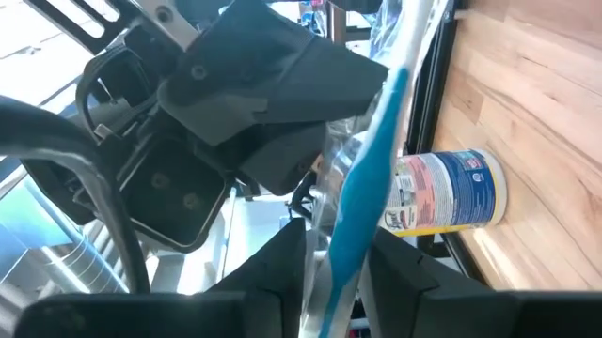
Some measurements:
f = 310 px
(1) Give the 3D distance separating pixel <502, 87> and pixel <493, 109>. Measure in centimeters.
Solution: 3.0 cm.
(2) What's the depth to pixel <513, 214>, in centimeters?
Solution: 35.9 cm.
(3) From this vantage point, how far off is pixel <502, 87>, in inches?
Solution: 14.0 in.
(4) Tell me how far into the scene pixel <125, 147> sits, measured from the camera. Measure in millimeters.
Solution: 135 mm.
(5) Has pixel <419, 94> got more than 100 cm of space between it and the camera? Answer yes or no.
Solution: No.
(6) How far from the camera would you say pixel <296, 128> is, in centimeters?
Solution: 12.3 cm.
